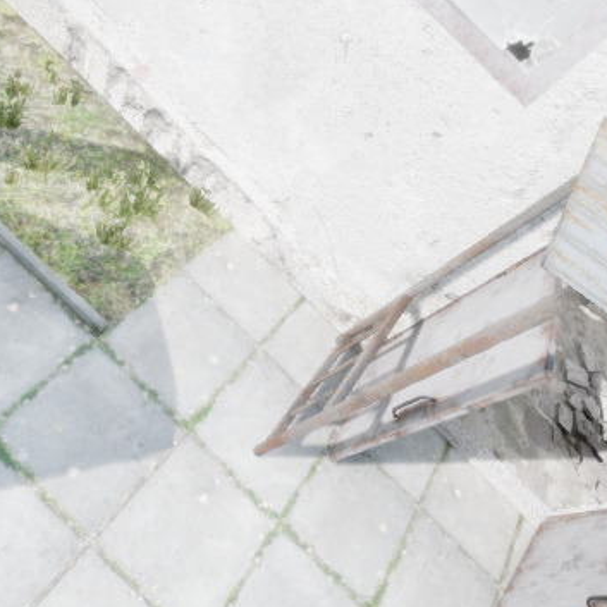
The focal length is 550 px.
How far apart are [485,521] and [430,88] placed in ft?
13.0

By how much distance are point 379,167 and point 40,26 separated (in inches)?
145

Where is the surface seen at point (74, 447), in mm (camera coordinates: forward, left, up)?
(3811, 1605, -997)

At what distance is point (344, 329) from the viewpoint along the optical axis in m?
5.41

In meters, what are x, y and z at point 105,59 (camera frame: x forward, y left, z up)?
(4.89, 1.85, 2.29)

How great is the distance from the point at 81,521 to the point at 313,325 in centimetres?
261

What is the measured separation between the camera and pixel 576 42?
3068 mm

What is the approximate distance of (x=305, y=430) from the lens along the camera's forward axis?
3862mm

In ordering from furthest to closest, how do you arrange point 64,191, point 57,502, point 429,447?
1. point 429,447
2. point 64,191
3. point 57,502

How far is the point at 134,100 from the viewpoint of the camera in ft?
16.4

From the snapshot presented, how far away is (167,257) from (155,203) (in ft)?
1.58

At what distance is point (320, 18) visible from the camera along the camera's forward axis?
365cm

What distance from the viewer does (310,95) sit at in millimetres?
4049

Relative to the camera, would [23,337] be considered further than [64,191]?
No

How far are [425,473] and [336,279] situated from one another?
1.98 metres

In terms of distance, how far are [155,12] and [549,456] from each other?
576 cm

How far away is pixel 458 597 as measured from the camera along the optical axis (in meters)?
4.90

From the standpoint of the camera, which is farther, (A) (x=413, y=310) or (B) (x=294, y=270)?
(B) (x=294, y=270)

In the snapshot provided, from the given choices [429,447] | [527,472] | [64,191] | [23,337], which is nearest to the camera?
[23,337]

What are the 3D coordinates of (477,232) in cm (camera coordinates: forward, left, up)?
(405, -124, 52)

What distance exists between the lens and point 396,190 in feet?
13.7

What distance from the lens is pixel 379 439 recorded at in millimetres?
4151

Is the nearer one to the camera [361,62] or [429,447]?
[361,62]
